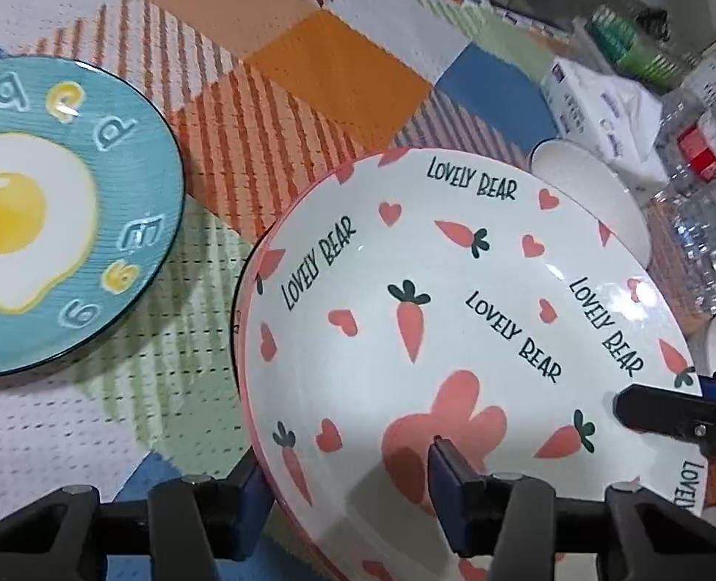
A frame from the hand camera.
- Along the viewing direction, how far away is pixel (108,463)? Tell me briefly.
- Roughly 21.7 cm.
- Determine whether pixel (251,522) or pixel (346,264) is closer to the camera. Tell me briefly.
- Pixel (251,522) is nearer.
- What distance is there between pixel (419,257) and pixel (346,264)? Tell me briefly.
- I get 3.0 cm.
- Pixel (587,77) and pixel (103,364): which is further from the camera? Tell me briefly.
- It would be pixel (587,77).
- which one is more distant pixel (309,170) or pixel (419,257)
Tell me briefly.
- It's pixel (309,170).
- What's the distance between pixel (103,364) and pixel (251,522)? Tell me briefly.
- Around 16.2 cm, point to point.
